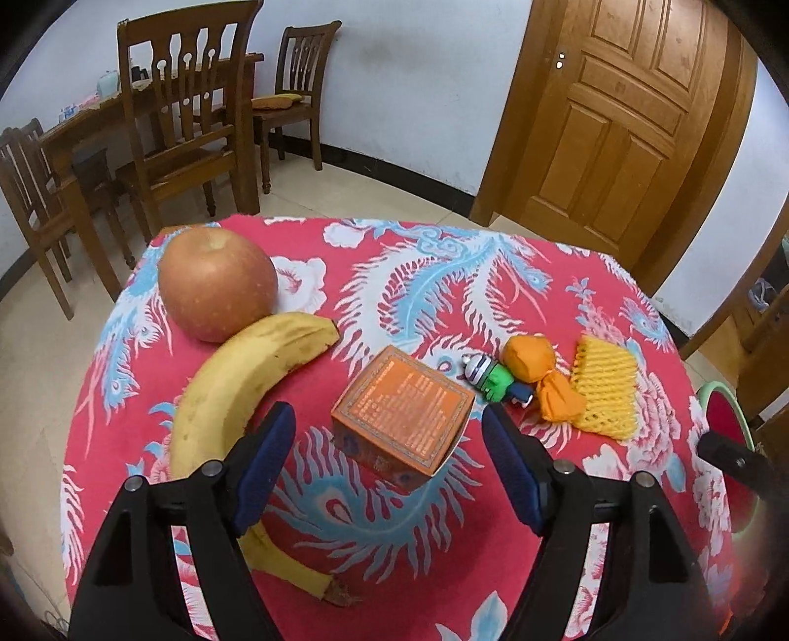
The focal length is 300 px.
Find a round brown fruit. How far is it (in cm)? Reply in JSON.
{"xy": [217, 281], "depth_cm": 13.9}
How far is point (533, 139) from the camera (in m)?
1.134
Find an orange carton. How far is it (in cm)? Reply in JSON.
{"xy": [398, 419], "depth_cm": 11.7}
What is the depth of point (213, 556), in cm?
4.1
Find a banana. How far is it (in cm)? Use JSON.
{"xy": [217, 406], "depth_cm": 11.7}
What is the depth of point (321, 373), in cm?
17.3
